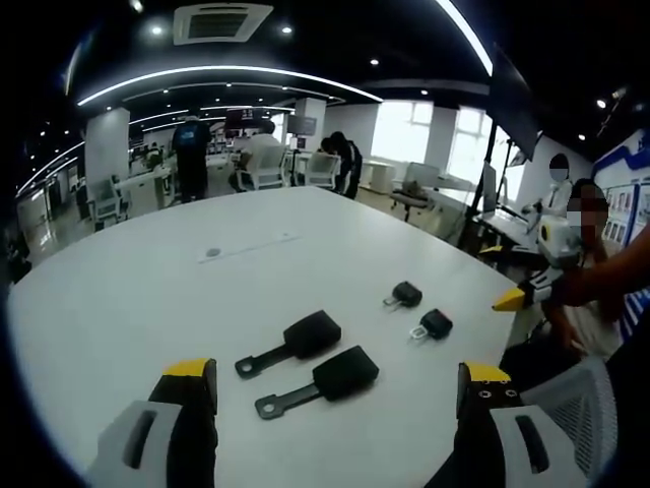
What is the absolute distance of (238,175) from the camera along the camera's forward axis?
102.11 inches

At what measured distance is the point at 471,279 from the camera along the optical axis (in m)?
0.519

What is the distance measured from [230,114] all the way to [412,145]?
13.530 ft

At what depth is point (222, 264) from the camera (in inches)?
17.62

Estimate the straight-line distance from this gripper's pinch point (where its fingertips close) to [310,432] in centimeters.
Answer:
15.1

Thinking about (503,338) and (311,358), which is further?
(503,338)

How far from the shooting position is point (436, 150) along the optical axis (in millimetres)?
4059

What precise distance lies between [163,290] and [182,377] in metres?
0.389

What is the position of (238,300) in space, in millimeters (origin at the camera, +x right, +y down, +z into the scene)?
(-175, 70, 358)

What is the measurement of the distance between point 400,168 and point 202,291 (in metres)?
5.427

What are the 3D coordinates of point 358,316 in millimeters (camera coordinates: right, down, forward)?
(40, 95, 363)

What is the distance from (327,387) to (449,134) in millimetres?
5252

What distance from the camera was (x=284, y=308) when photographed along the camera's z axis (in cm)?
35.9

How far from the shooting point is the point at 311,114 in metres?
5.244

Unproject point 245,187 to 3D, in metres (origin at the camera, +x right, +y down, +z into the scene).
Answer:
(-1.205, -0.999, 2.605)

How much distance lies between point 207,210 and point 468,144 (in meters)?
4.937

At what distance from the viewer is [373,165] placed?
4.458m

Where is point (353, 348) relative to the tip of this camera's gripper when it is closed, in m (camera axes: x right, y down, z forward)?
(0.022, 0.053, 0.147)

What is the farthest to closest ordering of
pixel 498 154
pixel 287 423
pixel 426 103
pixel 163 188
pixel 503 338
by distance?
1. pixel 426 103
2. pixel 498 154
3. pixel 163 188
4. pixel 503 338
5. pixel 287 423

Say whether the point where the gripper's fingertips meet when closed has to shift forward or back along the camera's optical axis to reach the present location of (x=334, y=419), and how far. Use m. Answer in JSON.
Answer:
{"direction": "forward", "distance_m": 0.086}

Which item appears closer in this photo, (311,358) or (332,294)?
(311,358)

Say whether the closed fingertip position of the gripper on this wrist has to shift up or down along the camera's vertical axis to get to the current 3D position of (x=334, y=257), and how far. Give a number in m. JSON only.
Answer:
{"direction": "up", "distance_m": 0.068}

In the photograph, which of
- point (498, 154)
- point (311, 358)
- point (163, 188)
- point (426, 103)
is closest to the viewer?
point (311, 358)

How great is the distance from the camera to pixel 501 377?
0.070 m

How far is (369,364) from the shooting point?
244 millimetres

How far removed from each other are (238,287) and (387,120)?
5951 mm

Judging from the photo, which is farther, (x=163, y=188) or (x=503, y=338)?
(x=163, y=188)
